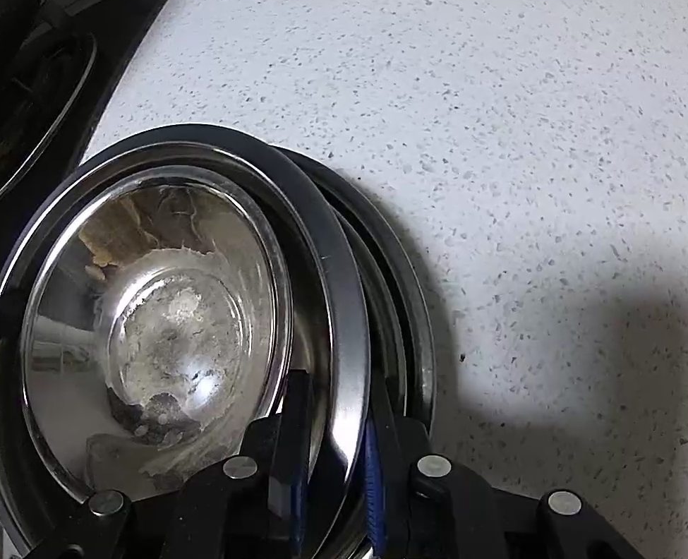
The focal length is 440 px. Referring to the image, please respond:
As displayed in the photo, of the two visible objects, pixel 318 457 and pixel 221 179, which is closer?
pixel 318 457

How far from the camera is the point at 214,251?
15.9cm

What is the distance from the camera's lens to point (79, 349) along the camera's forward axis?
168 mm

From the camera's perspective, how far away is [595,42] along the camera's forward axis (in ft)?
0.535

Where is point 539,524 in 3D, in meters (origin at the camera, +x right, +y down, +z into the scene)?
(0.036, 0.045, 0.065)

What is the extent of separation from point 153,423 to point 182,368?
26 mm

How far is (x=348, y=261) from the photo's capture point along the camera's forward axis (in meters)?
0.118

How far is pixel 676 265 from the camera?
0.125 metres

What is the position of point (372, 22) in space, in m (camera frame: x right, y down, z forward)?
(0.016, -0.137, 0.204)

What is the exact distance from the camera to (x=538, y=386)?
12.9cm

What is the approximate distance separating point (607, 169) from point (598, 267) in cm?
4.2

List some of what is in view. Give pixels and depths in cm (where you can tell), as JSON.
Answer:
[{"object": "shiny bowl", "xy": [161, 320], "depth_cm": 16.8}, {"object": "black glass hob", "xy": [125, 31]}, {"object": "burner ring", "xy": [34, 115]}, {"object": "speckled white worktop", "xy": [570, 116], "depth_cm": 15.6}]

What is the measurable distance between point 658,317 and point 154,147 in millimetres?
198

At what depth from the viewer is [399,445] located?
0.087m

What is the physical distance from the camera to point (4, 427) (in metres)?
0.142

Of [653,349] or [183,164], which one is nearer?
[653,349]

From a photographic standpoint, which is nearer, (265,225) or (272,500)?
(272,500)

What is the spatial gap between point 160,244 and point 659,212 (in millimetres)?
201
